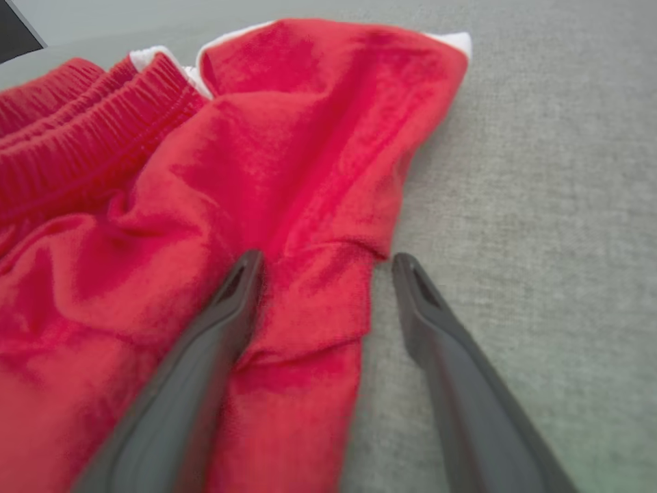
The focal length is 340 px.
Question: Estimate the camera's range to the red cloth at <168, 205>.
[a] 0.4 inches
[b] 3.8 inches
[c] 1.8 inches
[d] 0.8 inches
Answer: b

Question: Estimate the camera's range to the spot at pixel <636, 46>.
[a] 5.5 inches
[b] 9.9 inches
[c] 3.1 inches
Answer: a

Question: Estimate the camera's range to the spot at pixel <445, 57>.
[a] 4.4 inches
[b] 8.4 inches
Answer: a

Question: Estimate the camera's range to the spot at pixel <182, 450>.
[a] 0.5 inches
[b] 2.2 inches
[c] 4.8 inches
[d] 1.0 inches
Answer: b

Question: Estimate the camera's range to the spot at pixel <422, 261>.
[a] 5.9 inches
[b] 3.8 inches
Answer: b

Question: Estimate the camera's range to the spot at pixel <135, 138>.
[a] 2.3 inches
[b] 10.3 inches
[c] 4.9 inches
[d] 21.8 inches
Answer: c

